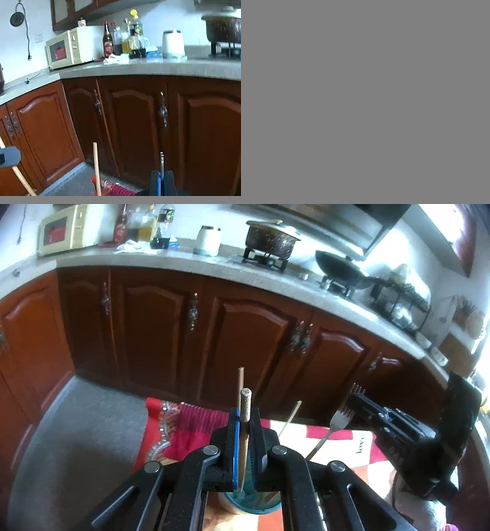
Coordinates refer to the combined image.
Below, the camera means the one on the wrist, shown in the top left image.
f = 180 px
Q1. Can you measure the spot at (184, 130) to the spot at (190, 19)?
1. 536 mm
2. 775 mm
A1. 2.

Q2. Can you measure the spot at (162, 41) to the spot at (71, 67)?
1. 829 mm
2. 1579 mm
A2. 1.

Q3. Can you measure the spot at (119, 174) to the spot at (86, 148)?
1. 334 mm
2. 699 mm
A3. 1.

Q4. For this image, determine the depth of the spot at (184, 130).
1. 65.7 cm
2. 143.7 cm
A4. 1.

